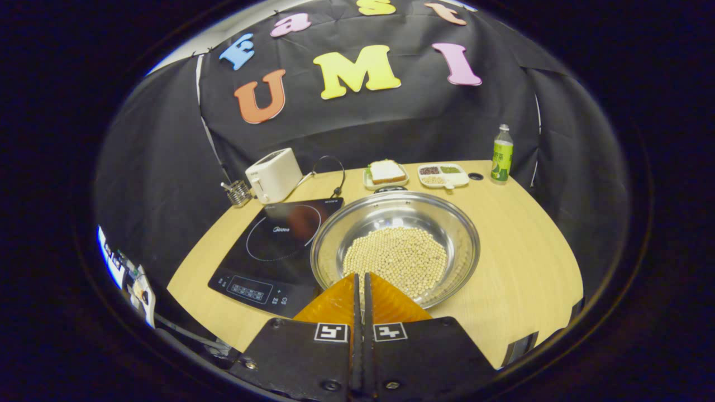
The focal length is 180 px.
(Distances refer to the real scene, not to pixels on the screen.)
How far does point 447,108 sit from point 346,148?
20.76 inches

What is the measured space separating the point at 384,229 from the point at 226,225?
1.936 ft

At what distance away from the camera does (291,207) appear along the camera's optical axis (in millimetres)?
469

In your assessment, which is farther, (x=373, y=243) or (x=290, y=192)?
(x=290, y=192)

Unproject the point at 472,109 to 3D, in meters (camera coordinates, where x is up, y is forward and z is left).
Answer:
(0.495, 0.587, -0.520)

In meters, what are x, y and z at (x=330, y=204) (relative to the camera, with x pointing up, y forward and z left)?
(0.001, 0.447, 0.071)

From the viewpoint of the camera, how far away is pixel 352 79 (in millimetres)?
607

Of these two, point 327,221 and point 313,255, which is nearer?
point 313,255

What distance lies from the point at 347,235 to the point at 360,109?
647 millimetres

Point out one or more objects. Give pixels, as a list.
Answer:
- flat black glass induction cooktop (269, 245)
- pale wooden bench (519, 245)

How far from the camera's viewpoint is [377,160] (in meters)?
0.826

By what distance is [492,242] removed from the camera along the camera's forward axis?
0.293 m

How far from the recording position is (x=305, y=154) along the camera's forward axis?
831mm

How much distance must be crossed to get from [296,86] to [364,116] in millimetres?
378

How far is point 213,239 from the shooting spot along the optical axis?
48.4cm

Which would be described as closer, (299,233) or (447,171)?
(299,233)

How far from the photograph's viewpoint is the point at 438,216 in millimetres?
322

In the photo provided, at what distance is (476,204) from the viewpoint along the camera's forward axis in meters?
0.405
